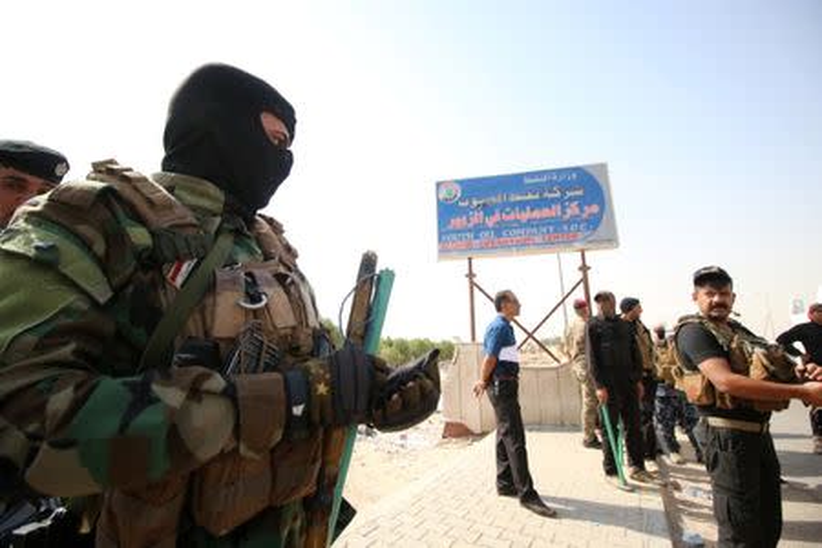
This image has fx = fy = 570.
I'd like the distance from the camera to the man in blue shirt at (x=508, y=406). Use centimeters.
Roughly 414.9 centimeters.
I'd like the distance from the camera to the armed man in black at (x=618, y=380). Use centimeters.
Roughly 469.5 centimeters.
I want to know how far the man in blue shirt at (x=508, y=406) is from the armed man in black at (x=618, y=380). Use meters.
The distance is about 1.133 meters.
